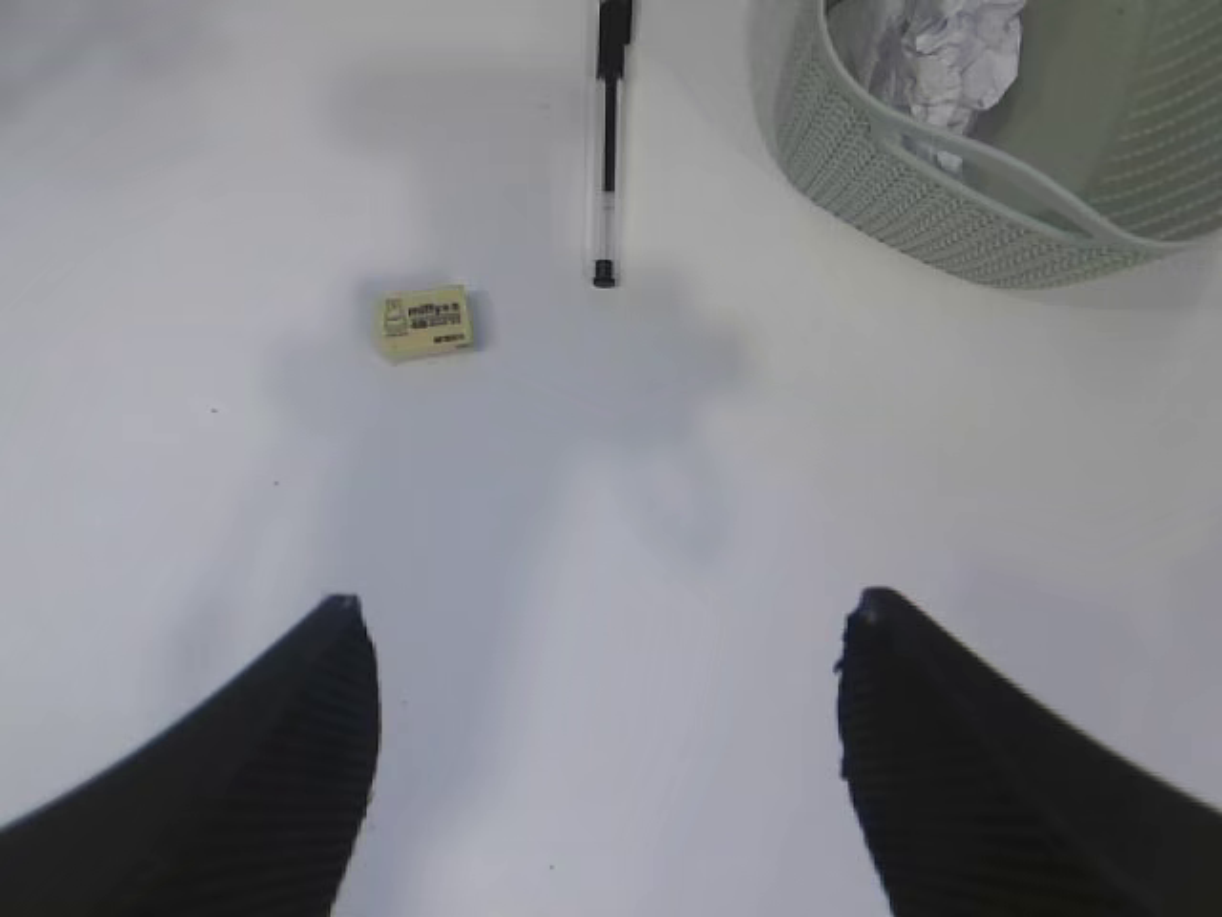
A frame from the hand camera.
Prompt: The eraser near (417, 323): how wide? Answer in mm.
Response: 23 millimeters.

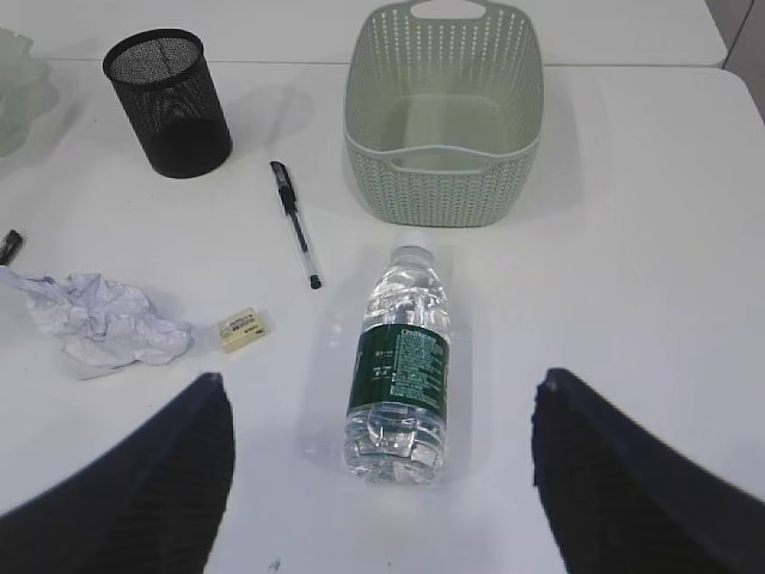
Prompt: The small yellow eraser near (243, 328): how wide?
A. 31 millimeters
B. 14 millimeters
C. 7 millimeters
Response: A

